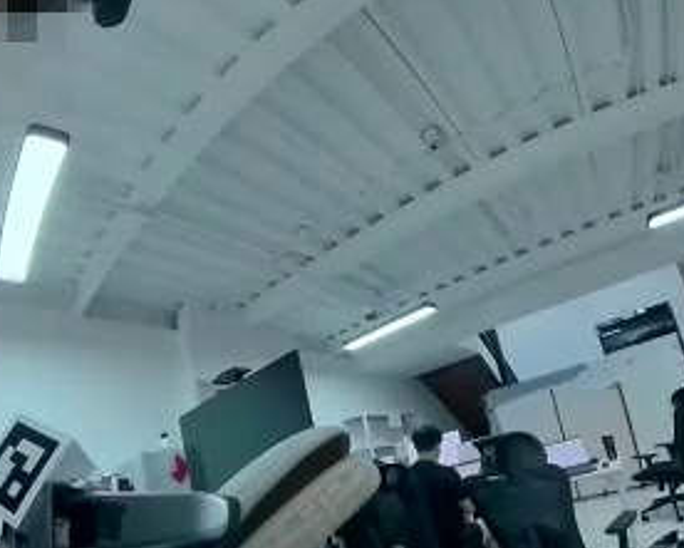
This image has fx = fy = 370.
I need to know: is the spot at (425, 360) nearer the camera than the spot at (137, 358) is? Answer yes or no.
No
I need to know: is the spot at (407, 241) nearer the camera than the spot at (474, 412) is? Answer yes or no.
Yes
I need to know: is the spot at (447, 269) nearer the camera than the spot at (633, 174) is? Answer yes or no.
No
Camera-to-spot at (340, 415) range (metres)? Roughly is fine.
4.0
